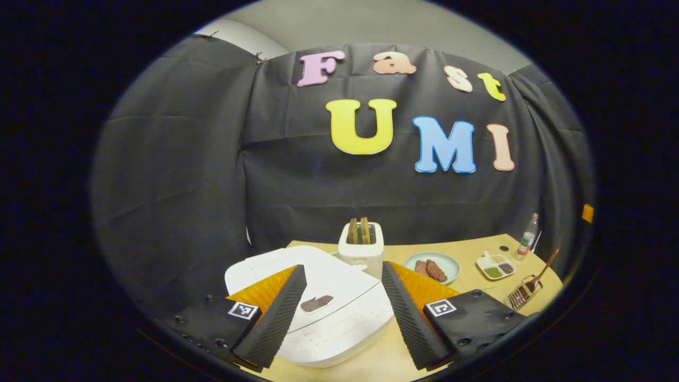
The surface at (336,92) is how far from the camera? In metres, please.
Depth: 0.451 metres.
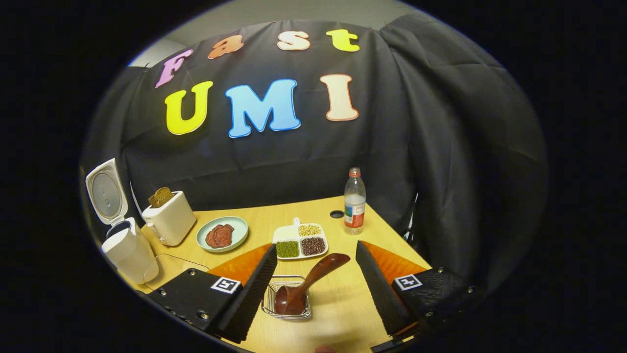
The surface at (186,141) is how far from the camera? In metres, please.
Depth: 0.603 metres.
